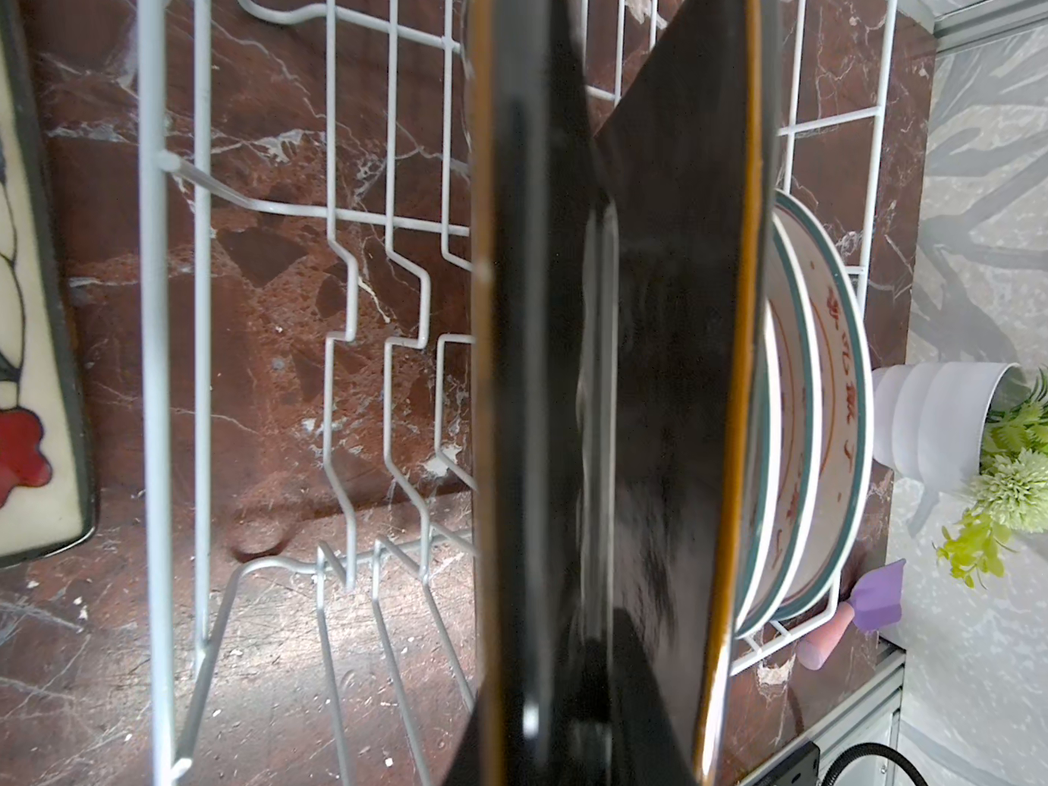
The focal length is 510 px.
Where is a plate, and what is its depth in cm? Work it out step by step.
Location: (845, 457)
Opposite edges: (823, 598), (824, 231)
Size in the image = sqrt((824 - 823)^2 + (598 - 231)^2) = 367 px
Real size: about 12.9 cm
Distance = focal length * real size / size in the image = 510 * 12.9 / 367 = 17.9 cm
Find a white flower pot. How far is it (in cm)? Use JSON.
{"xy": [932, 397], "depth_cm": 47.4}
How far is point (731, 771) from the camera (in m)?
0.476
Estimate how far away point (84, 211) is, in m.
0.192
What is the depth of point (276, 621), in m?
0.244
